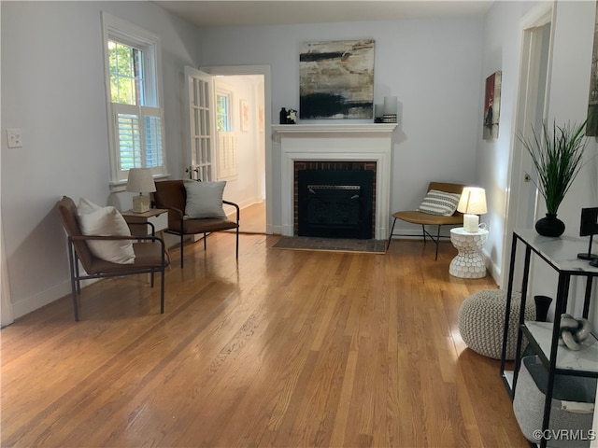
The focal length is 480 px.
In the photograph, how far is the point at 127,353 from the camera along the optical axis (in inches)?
110

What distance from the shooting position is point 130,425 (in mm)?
2100

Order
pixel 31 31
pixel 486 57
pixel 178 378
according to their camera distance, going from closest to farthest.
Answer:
pixel 178 378 → pixel 31 31 → pixel 486 57

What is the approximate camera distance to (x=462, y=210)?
4469mm

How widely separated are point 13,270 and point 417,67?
4621 millimetres

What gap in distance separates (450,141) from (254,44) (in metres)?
2.68

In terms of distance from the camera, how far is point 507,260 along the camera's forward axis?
389cm

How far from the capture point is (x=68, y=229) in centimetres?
314

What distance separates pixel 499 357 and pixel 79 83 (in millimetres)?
3627

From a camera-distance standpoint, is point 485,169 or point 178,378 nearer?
point 178,378

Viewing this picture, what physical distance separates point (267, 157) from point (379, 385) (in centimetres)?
404

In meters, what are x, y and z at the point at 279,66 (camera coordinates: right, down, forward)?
(-0.24, -1.94, 5.89)

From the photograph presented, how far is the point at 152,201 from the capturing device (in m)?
4.68

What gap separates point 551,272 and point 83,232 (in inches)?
115

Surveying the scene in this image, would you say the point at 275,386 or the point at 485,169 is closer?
the point at 275,386

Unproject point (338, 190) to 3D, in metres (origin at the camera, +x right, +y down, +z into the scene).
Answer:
(0.48, -0.40, 5.82)

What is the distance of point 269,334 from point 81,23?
288cm

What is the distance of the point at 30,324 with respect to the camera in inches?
126

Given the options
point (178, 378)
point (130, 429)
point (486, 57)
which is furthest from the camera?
point (486, 57)

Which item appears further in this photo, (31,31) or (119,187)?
(119,187)

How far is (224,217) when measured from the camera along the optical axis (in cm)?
490

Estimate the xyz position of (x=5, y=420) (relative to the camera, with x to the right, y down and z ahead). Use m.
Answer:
(-1.31, 0.88, 2.13)

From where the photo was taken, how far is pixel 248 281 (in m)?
4.20
